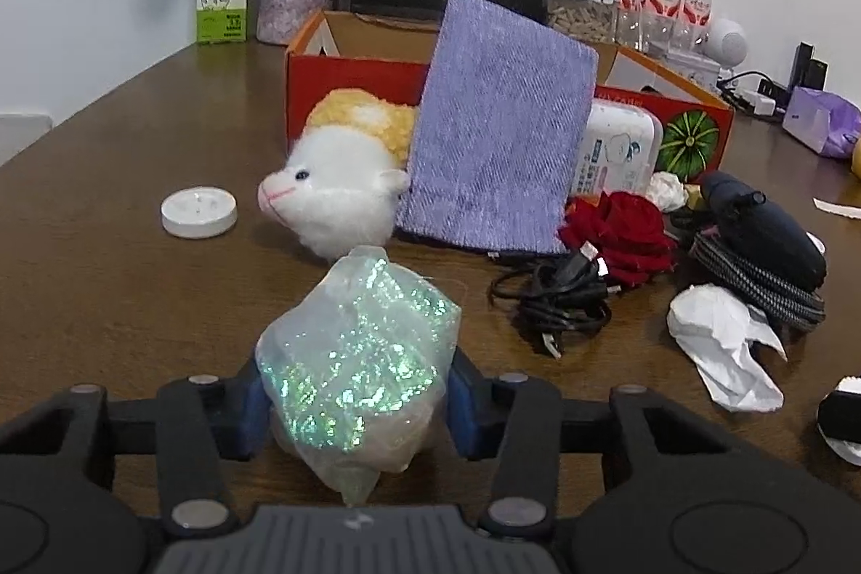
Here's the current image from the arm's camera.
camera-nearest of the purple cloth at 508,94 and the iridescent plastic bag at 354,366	the iridescent plastic bag
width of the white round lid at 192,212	1.6 in
